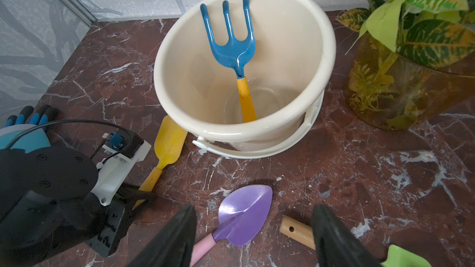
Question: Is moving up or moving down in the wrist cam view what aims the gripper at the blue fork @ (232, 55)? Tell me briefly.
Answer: Up.

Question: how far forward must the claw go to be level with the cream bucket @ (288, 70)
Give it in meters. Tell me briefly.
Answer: Around 0.275 m to go.

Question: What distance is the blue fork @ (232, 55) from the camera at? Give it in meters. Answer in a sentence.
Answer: The blue fork @ (232, 55) sits about 0.289 m away.

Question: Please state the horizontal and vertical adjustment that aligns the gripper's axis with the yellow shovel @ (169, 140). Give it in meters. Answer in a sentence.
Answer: The in-plane displacement from the gripper axis to the yellow shovel @ (169, 140) amounts to 0.169 m to the left and 0.131 m down.

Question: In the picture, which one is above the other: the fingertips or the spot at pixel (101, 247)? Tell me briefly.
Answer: In the picture, the fingertips are above the spot at pixel (101, 247).

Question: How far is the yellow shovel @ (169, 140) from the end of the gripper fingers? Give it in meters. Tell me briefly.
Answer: About 0.318 m from the yellow shovel @ (169, 140).

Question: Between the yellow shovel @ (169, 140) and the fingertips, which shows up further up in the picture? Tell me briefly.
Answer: In the picture, the yellow shovel @ (169, 140) appears further up.

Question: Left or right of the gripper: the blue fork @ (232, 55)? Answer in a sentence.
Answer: Pretty sure it's left.

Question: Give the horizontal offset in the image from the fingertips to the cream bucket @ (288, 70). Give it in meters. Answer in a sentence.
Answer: My estimate is 0.065 m to the right.

